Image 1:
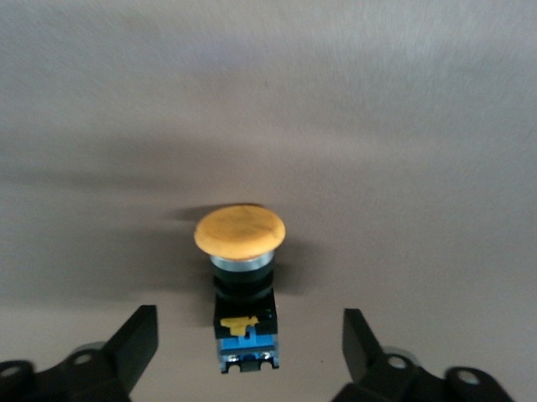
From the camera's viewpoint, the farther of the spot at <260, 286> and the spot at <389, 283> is the spot at <389, 283>.
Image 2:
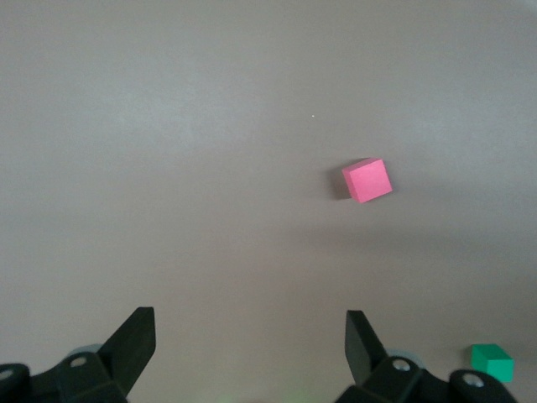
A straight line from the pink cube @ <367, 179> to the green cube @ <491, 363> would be forty-four centimetres long.
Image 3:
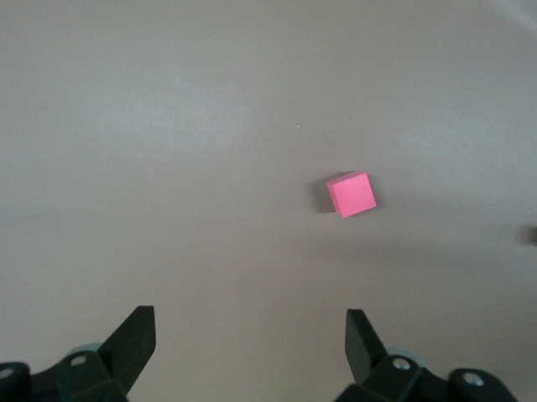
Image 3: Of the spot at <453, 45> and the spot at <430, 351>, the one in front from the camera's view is the spot at <453, 45>.
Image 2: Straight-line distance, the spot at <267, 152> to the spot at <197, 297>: thirty-two centimetres.
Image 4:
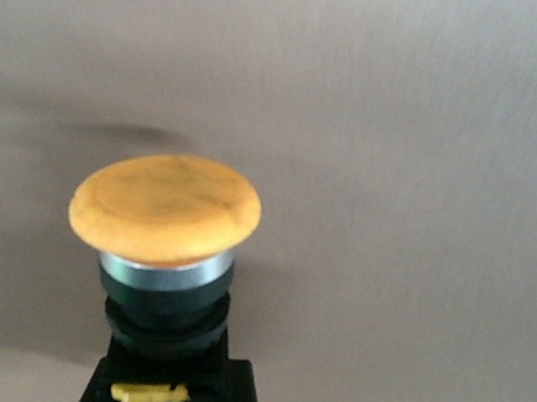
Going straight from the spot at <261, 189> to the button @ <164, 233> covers six centimetres.
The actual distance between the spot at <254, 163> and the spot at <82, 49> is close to five centimetres.
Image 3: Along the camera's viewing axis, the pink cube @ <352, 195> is fifty-four centimetres out.
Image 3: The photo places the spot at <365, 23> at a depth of fifty-five centimetres.
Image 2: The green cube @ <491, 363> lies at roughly sixty-three centimetres from the camera.
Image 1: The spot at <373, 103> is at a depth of fourteen centimetres.
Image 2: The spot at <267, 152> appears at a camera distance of sixty-one centimetres.
